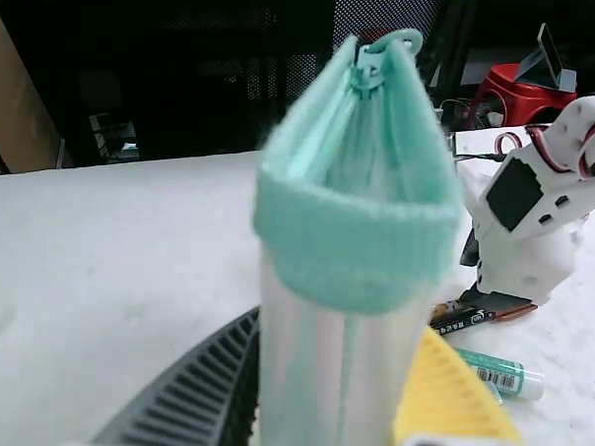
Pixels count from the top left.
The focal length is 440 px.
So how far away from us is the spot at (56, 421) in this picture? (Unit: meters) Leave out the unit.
0.251

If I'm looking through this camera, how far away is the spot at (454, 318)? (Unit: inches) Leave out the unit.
12.3

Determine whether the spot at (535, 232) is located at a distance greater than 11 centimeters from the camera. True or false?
True

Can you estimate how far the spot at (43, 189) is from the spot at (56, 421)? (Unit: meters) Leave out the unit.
0.241

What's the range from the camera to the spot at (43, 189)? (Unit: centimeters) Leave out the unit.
41.7

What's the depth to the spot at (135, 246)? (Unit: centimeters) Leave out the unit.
36.3

